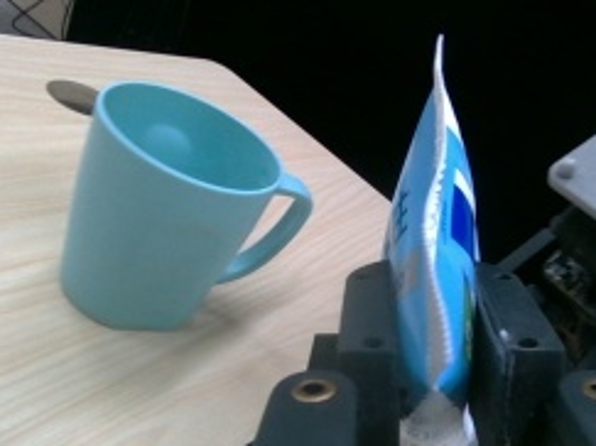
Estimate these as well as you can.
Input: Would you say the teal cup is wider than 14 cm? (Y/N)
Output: N.
